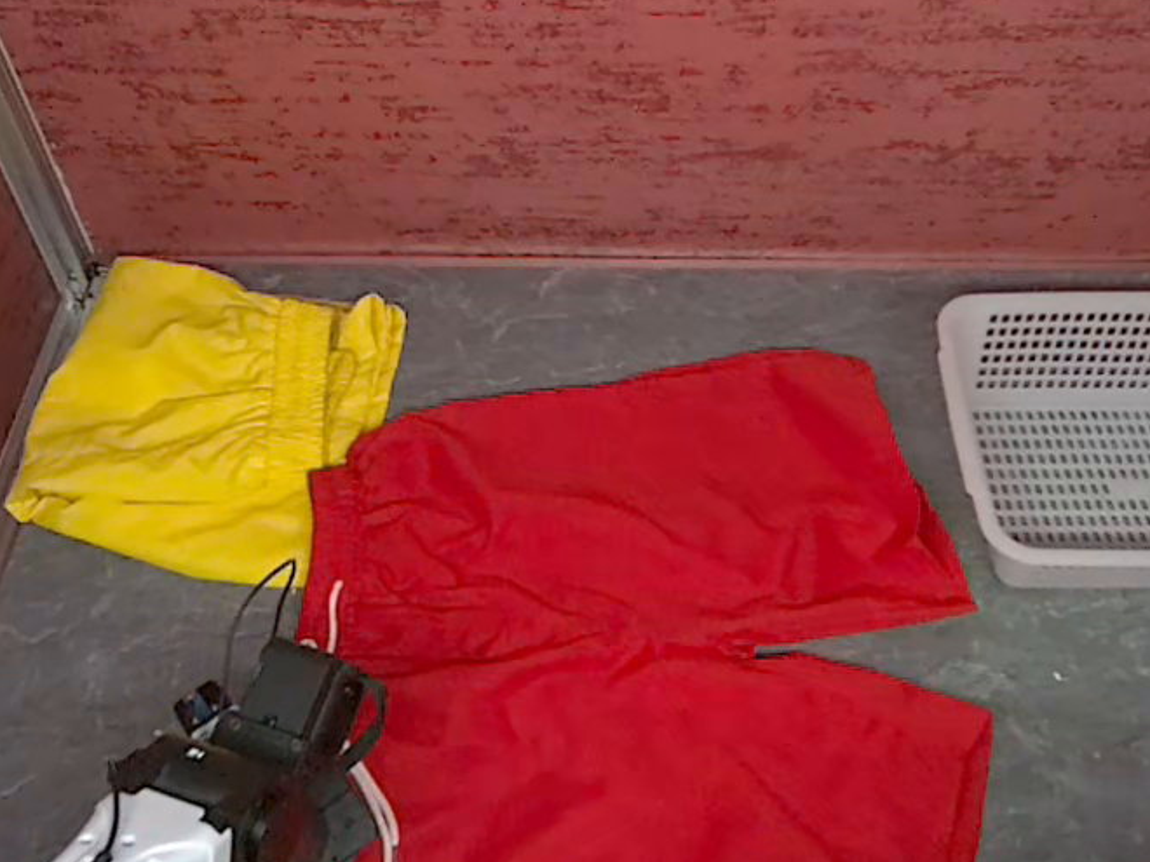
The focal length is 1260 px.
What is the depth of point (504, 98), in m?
1.118
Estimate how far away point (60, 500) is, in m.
1.024
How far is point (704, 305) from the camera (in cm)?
121.8
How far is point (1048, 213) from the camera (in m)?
1.229
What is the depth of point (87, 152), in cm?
117.2
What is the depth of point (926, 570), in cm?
99.7
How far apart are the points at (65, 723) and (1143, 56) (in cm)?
102.6
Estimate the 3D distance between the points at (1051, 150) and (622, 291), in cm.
42.1
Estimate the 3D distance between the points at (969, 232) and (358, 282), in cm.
60.4
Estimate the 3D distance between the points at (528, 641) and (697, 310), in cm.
39.6
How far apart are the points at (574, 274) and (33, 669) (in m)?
0.590
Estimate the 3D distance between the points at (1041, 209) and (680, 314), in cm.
36.5
